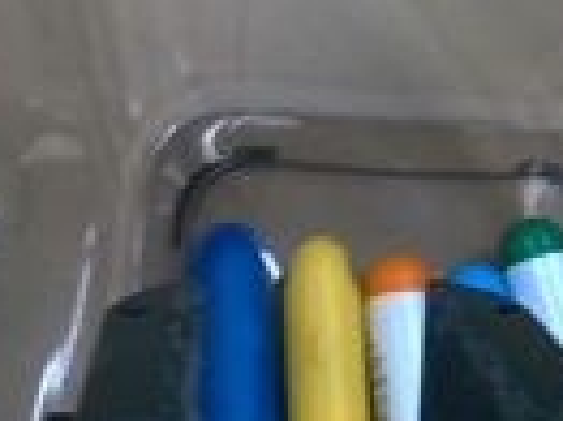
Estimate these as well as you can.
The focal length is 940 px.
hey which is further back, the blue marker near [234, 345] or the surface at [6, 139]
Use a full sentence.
As for the blue marker near [234, 345] and the surface at [6, 139], the farther away is the surface at [6, 139].

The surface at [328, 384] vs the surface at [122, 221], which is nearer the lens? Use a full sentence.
Of the two, the surface at [328, 384] and the surface at [122, 221], the one nearest the camera is the surface at [328, 384].

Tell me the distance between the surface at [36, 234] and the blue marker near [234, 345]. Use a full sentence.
distance from the surface at [36, 234] to the blue marker near [234, 345] is roughly 56 mm

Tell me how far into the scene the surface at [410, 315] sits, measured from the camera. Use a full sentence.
The camera sees the surface at [410, 315] at a depth of 192 mm.

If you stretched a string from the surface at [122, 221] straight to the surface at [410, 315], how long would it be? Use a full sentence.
The 3D distance between the surface at [122, 221] and the surface at [410, 315] comes to 68 mm.

